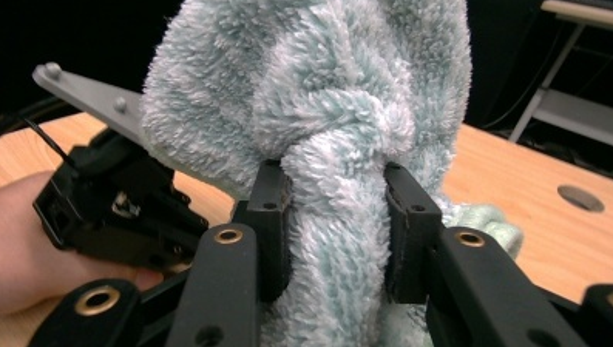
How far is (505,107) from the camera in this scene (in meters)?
1.745

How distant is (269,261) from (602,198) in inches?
19.78

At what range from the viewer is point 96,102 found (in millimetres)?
146

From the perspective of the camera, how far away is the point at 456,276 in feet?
0.209

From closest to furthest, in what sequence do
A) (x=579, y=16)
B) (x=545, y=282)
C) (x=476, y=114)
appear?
(x=545, y=282)
(x=579, y=16)
(x=476, y=114)

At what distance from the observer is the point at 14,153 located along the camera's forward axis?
349 mm

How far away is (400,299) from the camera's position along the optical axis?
0.084m

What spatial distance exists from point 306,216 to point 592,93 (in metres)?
1.899

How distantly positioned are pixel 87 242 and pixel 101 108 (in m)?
0.076

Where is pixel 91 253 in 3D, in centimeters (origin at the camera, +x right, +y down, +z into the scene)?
(-11.7, 4.4, 18.0)

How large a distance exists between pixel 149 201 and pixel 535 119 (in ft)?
6.413

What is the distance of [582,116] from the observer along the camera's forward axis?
1496 millimetres

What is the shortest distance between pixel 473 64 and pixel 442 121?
1627mm

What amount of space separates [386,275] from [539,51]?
184.4 centimetres

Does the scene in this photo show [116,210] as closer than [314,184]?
No

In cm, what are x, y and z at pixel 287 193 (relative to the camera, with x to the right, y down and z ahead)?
(-0.5, 0.5, 8.9)

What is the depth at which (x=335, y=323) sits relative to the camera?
0.080 metres

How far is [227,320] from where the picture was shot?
5.0 centimetres

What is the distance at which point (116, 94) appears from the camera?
159 mm

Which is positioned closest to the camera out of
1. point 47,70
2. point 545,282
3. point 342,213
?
point 342,213

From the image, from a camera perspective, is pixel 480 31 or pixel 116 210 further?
pixel 480 31

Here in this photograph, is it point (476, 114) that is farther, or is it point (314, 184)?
point (476, 114)

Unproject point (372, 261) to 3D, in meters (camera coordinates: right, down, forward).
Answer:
(0.017, 0.022, 0.084)
